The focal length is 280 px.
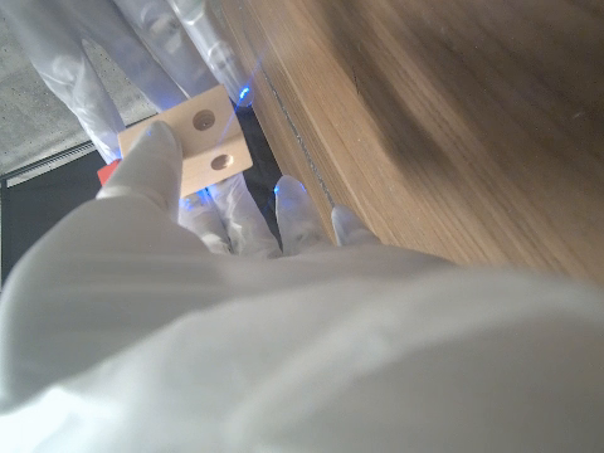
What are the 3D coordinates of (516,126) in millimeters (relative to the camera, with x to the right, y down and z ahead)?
(89, -39, 137)

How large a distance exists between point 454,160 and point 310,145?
0.852ft

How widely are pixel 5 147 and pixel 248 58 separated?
2.547ft

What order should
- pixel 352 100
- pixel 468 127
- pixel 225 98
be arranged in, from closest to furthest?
pixel 225 98
pixel 468 127
pixel 352 100

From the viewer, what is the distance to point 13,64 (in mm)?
570

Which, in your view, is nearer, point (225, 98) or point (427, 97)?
point (225, 98)

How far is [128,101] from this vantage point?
2.607 feet

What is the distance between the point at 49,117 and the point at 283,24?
2.588 ft

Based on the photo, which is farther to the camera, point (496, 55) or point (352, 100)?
point (352, 100)

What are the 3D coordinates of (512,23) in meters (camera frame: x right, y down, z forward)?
(0.078, -0.071, 0.124)

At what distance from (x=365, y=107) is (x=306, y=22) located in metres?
0.116

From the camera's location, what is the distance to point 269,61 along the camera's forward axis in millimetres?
453

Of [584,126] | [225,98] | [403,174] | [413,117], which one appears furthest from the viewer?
[403,174]

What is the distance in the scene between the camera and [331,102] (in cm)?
29.9

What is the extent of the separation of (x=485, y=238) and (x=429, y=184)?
0.151 feet

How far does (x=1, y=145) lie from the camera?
2.271 feet

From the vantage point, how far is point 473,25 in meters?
0.138

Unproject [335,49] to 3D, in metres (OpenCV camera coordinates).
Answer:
(0.027, -0.141, 0.256)

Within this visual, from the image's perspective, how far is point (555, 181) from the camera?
131 millimetres

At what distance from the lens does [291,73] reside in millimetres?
382

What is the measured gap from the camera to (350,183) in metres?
0.327

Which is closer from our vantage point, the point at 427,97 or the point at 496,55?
the point at 496,55

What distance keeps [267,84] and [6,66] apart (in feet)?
2.104
